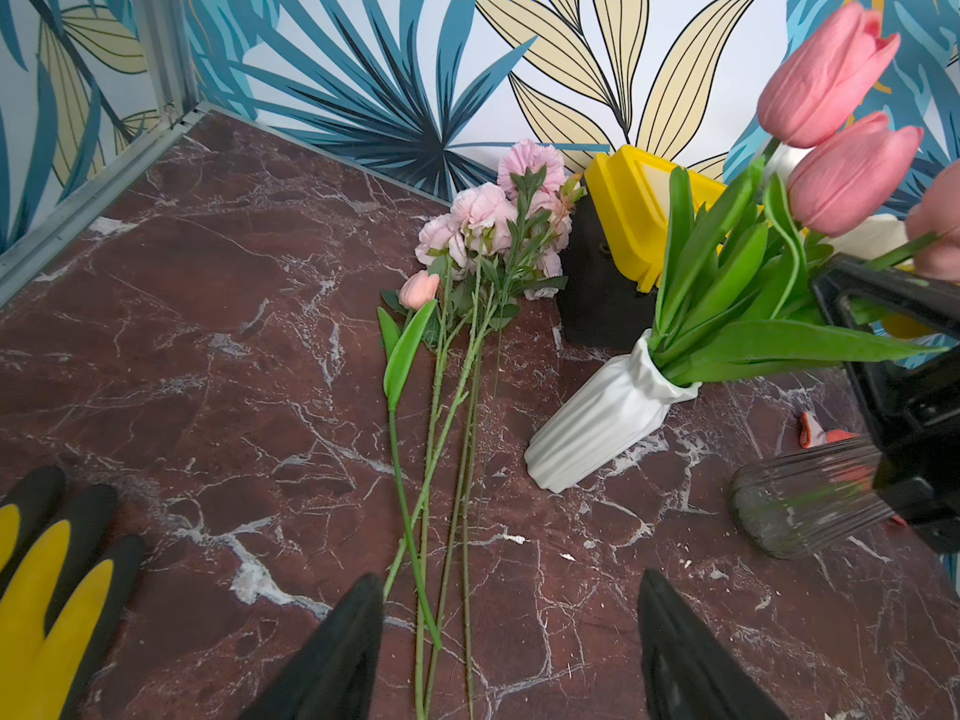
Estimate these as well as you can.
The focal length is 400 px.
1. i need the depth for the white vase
The white vase sits about 295mm away.
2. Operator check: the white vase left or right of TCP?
Going by the photo, right.
